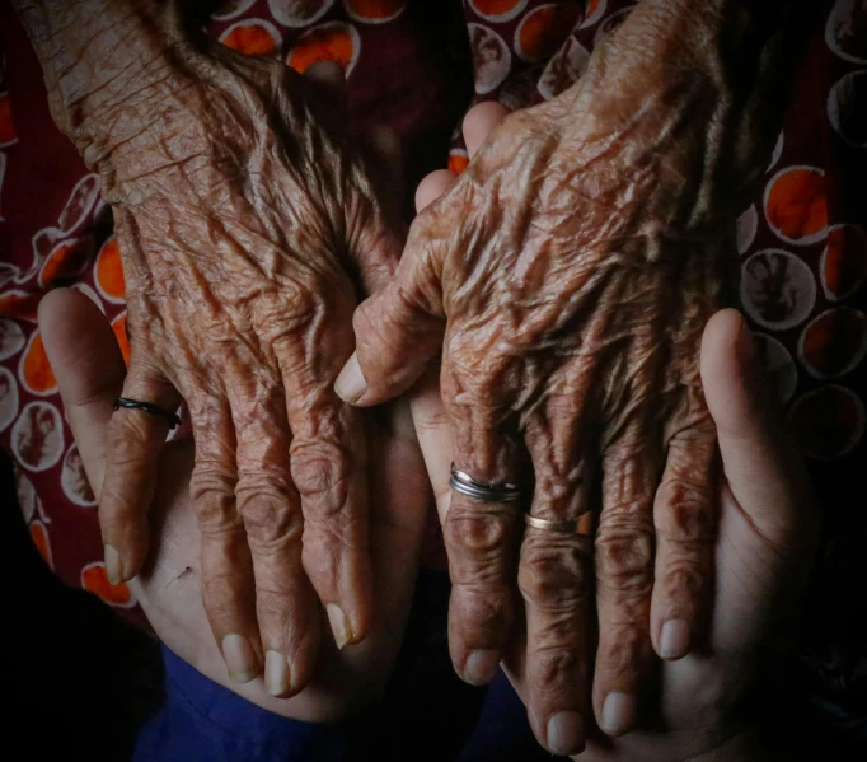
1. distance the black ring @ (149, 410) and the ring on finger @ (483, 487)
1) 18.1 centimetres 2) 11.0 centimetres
2)
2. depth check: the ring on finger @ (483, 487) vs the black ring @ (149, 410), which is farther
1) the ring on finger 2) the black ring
2)
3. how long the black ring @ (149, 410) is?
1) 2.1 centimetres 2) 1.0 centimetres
1)
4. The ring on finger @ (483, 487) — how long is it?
1.8 centimetres
